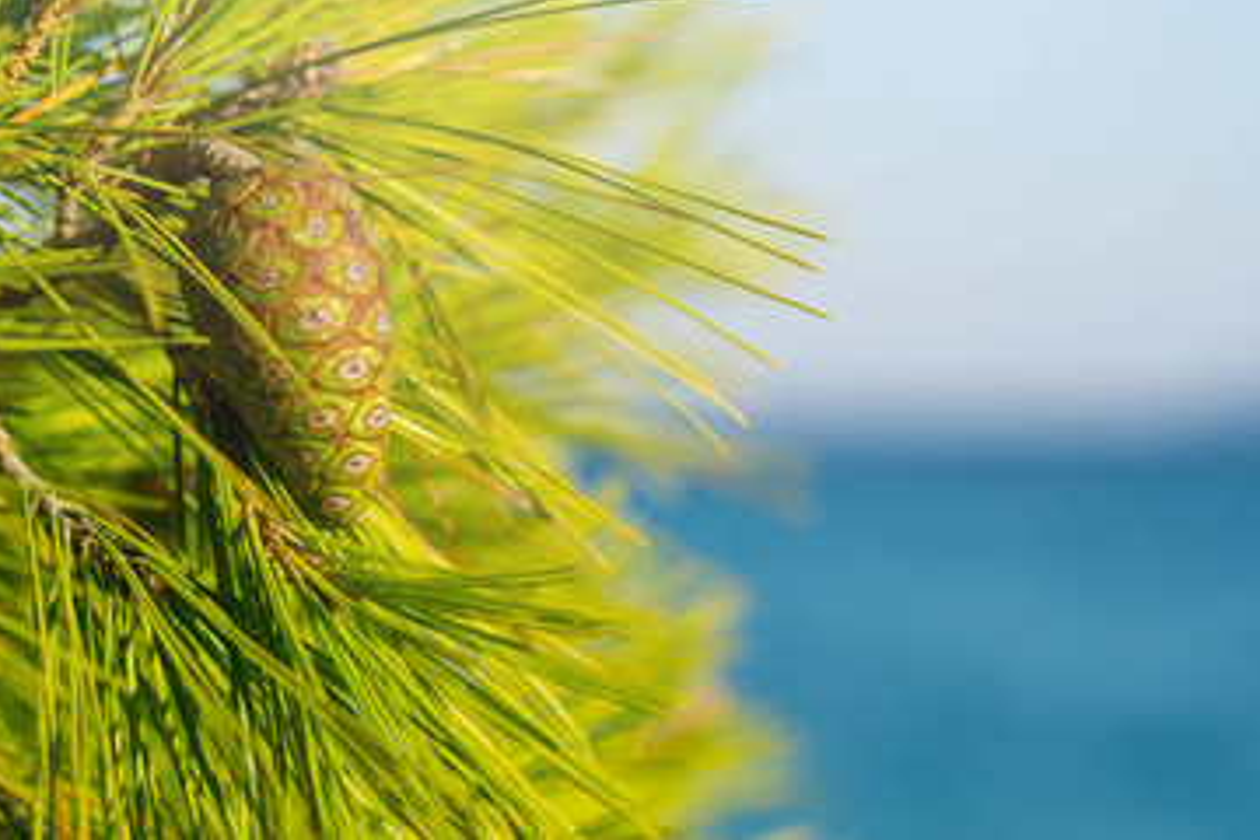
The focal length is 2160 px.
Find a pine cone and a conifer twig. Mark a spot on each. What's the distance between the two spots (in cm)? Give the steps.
Pine cone: at (313, 327), depth ≈ 45.0 cm
Conifer twig: at (40, 488), depth ≈ 45.4 cm
Gap in the image plane ≈ 6.7 cm
Depth gap = 45.4 - 45.0 = 0.4 cm
Distance = √(gap in the image plane² + depth gap²) = √(6.7² + 0.4²) = 6.7 cm
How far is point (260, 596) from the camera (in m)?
0.465
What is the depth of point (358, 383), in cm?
45.4
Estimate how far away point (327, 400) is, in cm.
45.2
